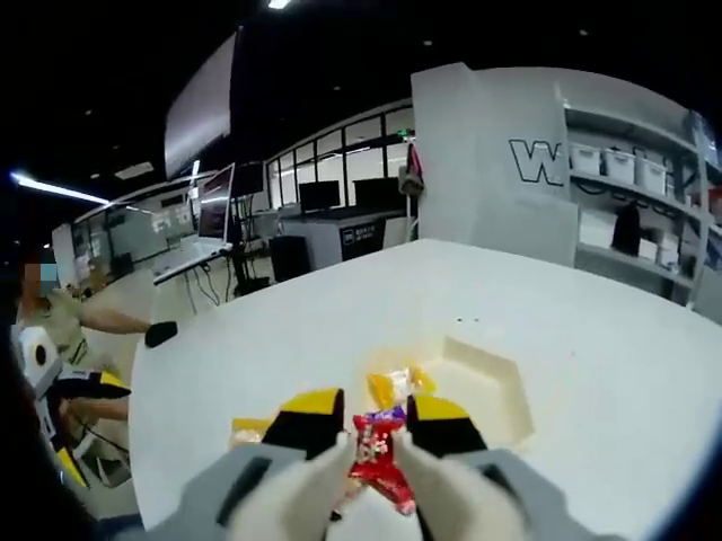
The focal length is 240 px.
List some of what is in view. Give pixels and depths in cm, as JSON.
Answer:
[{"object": "red candy packet", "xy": [377, 457], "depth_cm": 17.1}, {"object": "tray", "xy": [496, 389], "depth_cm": 25.1}]

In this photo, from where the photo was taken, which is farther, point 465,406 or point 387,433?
point 465,406

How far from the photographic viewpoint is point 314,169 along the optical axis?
450.4cm

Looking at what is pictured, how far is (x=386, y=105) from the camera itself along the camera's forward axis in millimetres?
2803

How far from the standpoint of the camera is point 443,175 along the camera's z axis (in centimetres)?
228.7

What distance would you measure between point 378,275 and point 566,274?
0.649 metres

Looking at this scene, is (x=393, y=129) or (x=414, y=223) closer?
(x=414, y=223)

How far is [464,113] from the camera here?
188.3 centimetres

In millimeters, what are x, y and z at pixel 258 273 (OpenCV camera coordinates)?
(-1737, -187, 3298)

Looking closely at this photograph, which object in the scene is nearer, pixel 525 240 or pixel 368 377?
pixel 368 377

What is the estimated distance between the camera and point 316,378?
0.308m

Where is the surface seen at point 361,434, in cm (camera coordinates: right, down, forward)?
(-1.1, 13.9, 19.0)

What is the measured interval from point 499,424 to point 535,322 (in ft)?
0.899

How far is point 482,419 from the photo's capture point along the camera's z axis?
0.708 feet

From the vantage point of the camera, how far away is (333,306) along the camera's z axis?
0.513 meters

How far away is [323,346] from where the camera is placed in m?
0.379

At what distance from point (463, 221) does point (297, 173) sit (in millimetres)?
4150

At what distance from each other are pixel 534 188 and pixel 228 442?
267.4 centimetres
